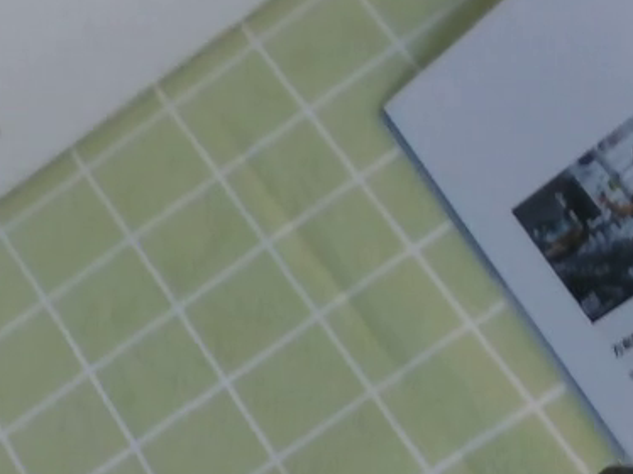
Depth reading at the spot at (517,232)?

45 cm

What depth would a depth sensor at the camera report for the spot at (68,391)?

47 cm

What's the depth to the spot at (334,442)?

44 cm

